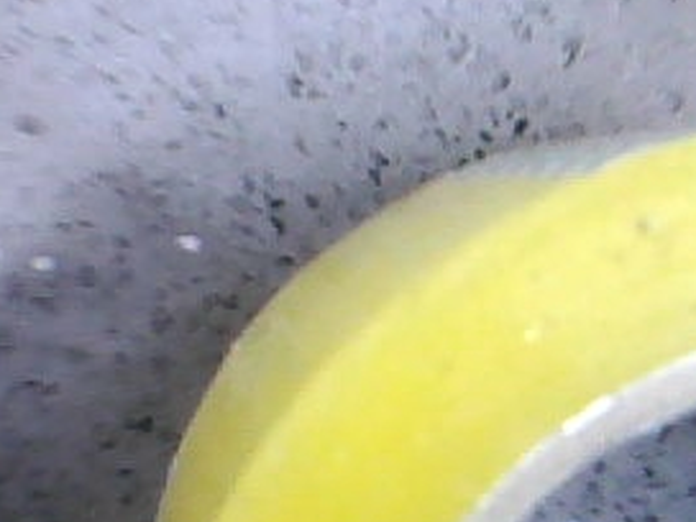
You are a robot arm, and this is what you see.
[request] How far into the scene is the point at (326, 88), counting from the camera?
[reply] about 0.180m
[request] If you stretched a string from the point at (11, 303) straight to the point at (300, 234), how long would it be?
[reply] about 0.044m
[request] If I drew a straight line from the point at (149, 331) to the point at (78, 313), how long would it be?
[reply] about 0.011m
[request] What's the depth of the point at (149, 331) in this frame?
[reply] about 0.179m
[request] Camera distance of the point at (11, 303)?
[reply] about 0.181m
[request] I'd like the distance from the camera to the point at (78, 313).
[reply] about 0.180m
[request] Report the point-to-point distance between the point at (326, 88) and the point at (687, 124).
[reply] about 0.050m
